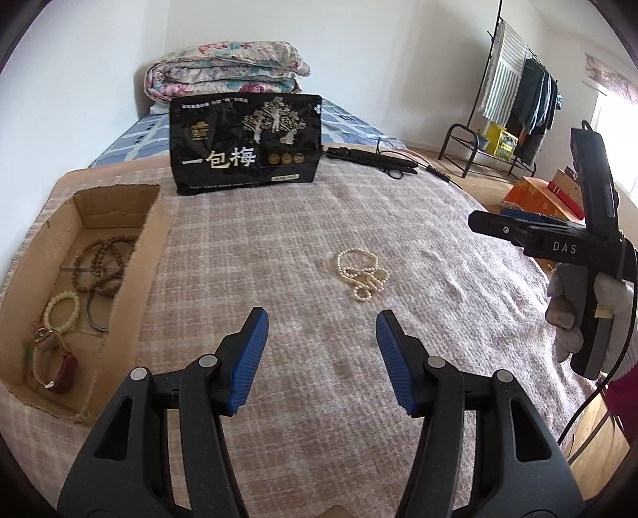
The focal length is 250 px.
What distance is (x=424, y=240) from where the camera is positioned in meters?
0.340

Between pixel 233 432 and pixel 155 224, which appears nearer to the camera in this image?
pixel 233 432

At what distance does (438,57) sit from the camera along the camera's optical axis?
1355 mm

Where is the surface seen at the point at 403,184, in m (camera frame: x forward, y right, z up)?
(0.477, 0.173, 0.139)

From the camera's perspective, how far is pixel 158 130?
62.0cm

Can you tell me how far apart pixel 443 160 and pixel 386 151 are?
5.391 feet

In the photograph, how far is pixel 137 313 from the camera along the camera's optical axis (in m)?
0.165

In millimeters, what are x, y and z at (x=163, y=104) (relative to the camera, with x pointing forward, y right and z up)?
(762, -681, 637)

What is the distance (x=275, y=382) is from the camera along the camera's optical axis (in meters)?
0.171

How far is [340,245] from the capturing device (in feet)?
0.994

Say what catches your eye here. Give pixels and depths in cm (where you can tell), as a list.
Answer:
- cardboard box [154, 247]: 21.3 cm
- pearl necklace [362, 274]
- watch [52, 359]
- clothes rack [514, 104]
- cream bead bracelet [62, 309]
- black snack bag [245, 144]: 33.3 cm

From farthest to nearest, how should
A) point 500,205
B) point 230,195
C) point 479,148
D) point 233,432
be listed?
point 479,148 > point 500,205 > point 230,195 > point 233,432

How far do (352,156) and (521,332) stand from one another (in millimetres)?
463

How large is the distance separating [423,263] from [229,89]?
105.1 centimetres

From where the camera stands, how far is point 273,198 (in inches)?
14.02

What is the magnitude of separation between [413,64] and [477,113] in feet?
2.131

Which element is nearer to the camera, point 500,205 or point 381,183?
point 381,183

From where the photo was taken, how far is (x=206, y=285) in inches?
8.90
